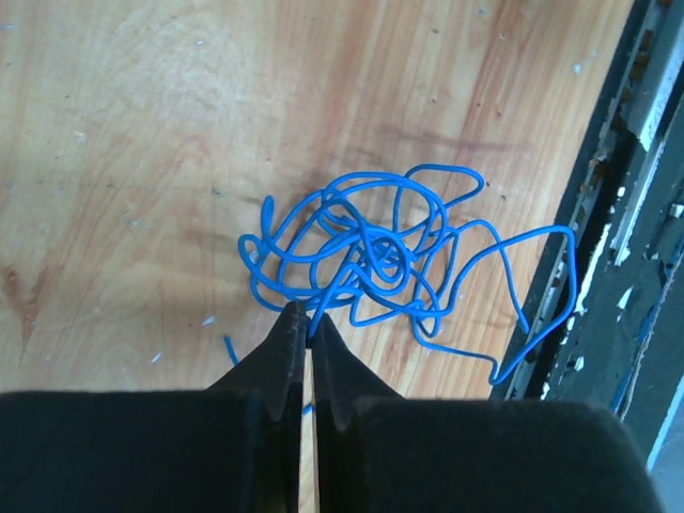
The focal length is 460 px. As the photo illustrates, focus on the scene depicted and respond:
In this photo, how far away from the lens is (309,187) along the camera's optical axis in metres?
0.16

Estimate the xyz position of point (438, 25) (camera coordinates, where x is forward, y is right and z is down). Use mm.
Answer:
(172, 35, -85)

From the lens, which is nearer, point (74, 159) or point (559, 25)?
point (74, 159)

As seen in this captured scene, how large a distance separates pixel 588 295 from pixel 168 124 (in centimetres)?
22.2

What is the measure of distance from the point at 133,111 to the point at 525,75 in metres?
0.15

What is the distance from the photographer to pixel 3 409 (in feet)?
0.10

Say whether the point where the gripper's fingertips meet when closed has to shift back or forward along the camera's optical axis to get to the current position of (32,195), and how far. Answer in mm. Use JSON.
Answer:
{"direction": "back", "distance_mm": 24}

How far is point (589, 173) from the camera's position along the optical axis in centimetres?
23.1

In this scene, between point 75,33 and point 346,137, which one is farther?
point 346,137

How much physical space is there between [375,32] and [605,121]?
0.13m

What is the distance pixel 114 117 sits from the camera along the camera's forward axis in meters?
0.13

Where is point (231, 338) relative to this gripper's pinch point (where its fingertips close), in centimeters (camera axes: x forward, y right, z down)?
(1.4, -2.9, 0.9)

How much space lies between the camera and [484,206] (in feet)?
0.66

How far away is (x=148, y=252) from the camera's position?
143 mm

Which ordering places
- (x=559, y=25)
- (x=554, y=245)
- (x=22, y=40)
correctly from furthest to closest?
(x=554, y=245)
(x=559, y=25)
(x=22, y=40)

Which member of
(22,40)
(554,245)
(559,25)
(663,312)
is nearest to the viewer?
(22,40)

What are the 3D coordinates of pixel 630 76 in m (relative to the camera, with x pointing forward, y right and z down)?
(0.229, 0.137, -0.086)

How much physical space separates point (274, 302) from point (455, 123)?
100mm

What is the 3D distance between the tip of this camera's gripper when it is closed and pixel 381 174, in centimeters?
6.0

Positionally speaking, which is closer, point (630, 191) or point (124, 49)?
point (124, 49)

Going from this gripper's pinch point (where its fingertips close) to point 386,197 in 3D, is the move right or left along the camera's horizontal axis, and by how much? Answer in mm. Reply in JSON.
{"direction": "right", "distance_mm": 27}

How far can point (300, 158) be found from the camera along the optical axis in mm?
159

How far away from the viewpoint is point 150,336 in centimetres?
14.9

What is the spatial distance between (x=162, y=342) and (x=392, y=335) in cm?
9.2

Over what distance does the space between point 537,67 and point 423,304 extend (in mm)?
109

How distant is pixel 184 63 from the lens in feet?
0.45

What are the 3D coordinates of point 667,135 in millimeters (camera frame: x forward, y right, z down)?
(248, 168, -63)
